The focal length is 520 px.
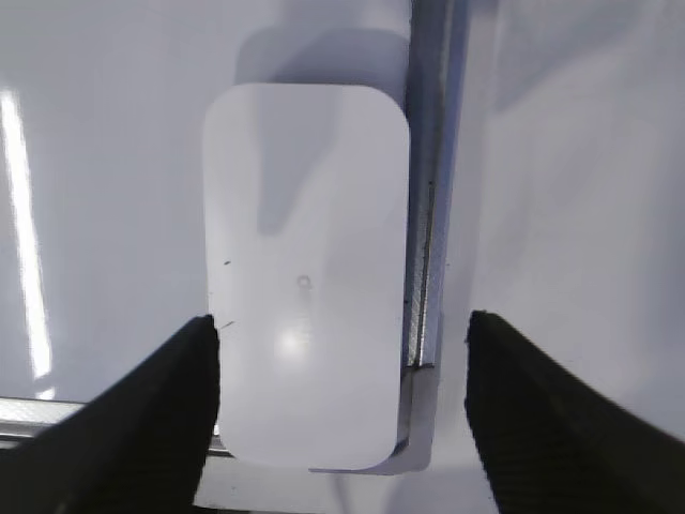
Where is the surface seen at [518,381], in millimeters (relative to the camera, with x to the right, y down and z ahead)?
(30, 25, 90)

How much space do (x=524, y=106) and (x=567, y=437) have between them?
5.37 inches

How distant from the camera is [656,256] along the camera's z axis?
198mm

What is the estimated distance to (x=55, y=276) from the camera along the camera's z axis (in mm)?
204

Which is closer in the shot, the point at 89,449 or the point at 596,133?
the point at 89,449

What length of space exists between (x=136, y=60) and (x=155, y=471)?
143mm

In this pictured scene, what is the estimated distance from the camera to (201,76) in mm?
180

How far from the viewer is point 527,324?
0.683 feet

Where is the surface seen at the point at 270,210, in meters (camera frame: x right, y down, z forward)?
(-0.023, -0.008, 0.160)

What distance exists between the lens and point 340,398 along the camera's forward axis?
17.5 centimetres

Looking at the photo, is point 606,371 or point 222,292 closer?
point 222,292

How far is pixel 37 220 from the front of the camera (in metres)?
0.197

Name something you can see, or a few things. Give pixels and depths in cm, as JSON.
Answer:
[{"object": "eraser", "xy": [308, 274], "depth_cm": 16.3}, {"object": "grey frame rail", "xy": [427, 214], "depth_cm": 18.7}]

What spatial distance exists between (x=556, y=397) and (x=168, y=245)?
0.503ft

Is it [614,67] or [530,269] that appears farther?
[530,269]

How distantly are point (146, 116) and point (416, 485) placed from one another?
18.8 centimetres

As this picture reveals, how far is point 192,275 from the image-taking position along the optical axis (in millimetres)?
201

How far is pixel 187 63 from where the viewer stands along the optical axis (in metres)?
0.179
